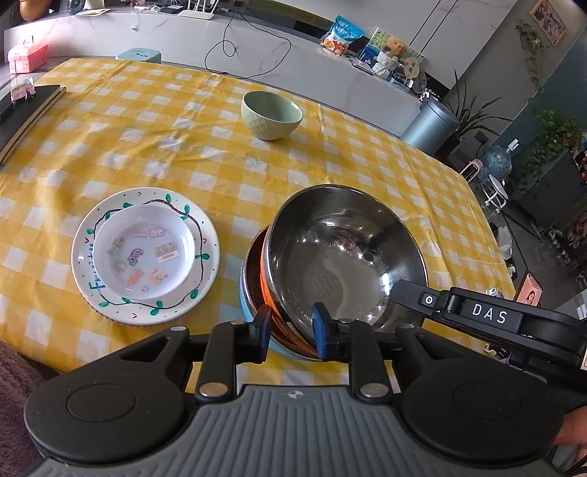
The surface at (331, 140) and the surface at (142, 59) sit about 41.5 inches from each other.
From the lens, the surface at (142, 59) is about 34.5 inches away.
The range from the camera to the surface at (186, 107) is 15.1 inches.
The camera's distance to the surface at (423, 46) comes out to 51.1 inches.
Between the surface at (331, 140) and the surface at (392, 254), the one lying at greater depth is the surface at (331, 140).
The surface at (345, 325) sits 4.1 inches from the camera.
